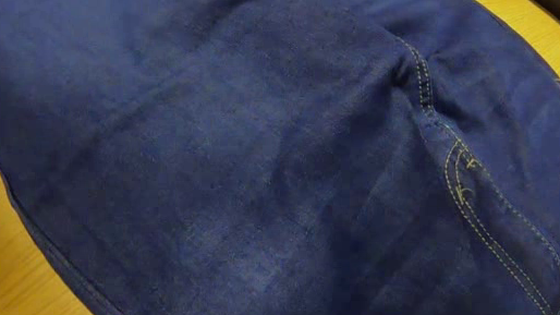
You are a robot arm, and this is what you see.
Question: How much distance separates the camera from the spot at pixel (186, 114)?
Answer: Roughly 15.0 cm from the viewpoint.

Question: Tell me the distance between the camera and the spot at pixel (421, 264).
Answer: Estimated at 12.9 cm.

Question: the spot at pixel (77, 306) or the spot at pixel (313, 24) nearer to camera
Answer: the spot at pixel (77, 306)

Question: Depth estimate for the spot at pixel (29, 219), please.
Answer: 12.4 cm or so.

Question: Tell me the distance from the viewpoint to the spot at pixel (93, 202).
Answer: Its depth is about 12.9 cm.

